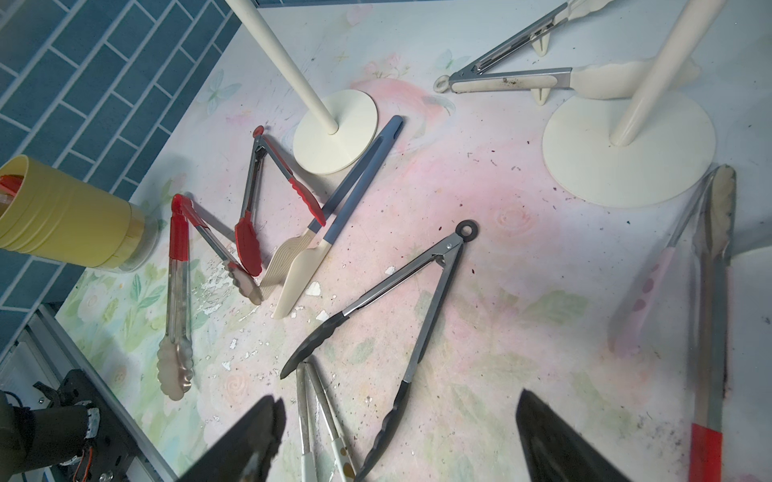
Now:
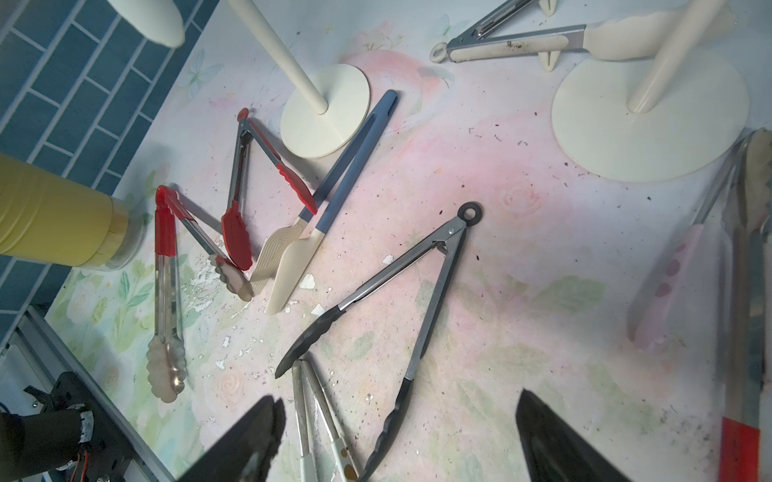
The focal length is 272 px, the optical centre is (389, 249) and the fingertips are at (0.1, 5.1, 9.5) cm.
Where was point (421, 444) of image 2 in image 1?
[417, 445]
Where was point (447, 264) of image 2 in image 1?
[445, 276]
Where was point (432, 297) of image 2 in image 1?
[429, 306]
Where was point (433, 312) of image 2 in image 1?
[431, 320]
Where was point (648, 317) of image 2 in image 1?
[626, 330]
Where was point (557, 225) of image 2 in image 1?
[546, 244]
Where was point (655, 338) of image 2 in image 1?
[631, 349]
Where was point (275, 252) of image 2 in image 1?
[284, 260]
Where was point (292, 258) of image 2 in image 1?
[300, 266]
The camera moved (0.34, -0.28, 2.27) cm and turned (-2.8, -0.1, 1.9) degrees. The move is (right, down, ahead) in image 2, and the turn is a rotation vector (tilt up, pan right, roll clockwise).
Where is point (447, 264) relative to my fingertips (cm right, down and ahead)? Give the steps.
Match in image 1: (445, 276)
Lens distortion: small
With the camera's turn undone = (445, 276) rotated by (2.8, 0.1, -1.9) degrees = (446, 261)
Shift in y = 261 - 264 = -3 px, too small to triangulate
Estimated depth ~ 26.0 cm
Right of the camera = (x - centre x) * depth / focal length = (447 - 389) * 26.0 / 272 = 5.5 cm
Down from the camera = (y - centre y) * depth / focal length = (264 - 249) * 26.0 / 272 = 1.4 cm
From the fingertips = (right, down, depth) - fingertips = (5.5, 1.4, 26.0) - (0.1, 5.1, 9.5) = (5.4, -3.7, 16.5) cm
Is that point where the fingertips would close? no
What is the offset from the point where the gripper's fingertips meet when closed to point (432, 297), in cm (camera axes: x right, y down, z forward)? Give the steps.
Match in image 1: (429, 306)
Lens distortion: small
With the camera's turn undone = (429, 306) rotated by (2.8, 0.1, -1.9) degrees = (431, 291)
Shift in y = 291 - 297 = -6 px, too small to triangulate
Estimated depth ~ 25.9 cm
Right of the camera ~ 4.0 cm
Down from the camera ~ 4.3 cm
From the fingertips = (right, down, depth) - fingertips = (4.0, 4.3, 25.9) - (0.1, 5.1, 9.5) = (3.9, -0.8, 16.4) cm
Is that point where the fingertips would close? no
